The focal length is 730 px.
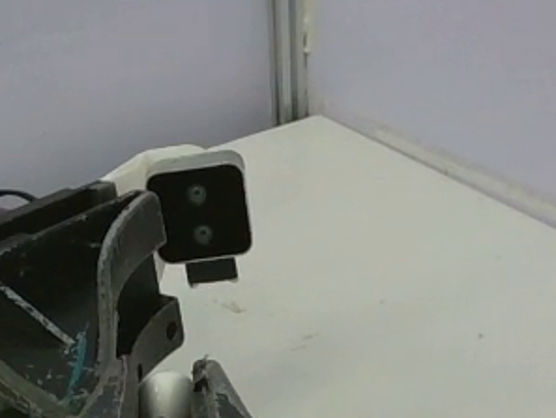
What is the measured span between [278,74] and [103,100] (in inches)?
8.21

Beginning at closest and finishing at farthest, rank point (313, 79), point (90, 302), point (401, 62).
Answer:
point (90, 302), point (401, 62), point (313, 79)

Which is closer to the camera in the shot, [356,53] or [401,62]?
[401,62]

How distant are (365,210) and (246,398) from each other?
0.843ft

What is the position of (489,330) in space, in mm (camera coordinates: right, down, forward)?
(142, 83, 510)

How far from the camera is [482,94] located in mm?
657

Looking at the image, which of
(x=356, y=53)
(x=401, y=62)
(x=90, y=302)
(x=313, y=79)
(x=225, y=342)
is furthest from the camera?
(x=313, y=79)

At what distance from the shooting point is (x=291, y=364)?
0.484m

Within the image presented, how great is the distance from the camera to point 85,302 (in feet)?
0.734

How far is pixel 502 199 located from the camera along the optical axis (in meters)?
0.662

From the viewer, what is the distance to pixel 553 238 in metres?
0.610

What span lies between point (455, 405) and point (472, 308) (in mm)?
104

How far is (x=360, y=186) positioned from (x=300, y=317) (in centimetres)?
21.0

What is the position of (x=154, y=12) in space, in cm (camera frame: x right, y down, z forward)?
(-12.7, -20.0, 76.1)

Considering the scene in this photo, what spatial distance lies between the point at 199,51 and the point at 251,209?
8.81 inches

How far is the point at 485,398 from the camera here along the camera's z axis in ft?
1.485

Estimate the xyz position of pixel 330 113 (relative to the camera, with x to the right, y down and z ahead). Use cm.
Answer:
(5.6, -10.5, 85.2)

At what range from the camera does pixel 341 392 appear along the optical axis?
1.508 ft

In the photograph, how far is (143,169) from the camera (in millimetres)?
303

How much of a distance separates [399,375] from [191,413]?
362 mm

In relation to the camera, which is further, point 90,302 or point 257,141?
point 257,141

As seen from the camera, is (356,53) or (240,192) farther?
(356,53)

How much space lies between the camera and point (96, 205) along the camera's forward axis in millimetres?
270
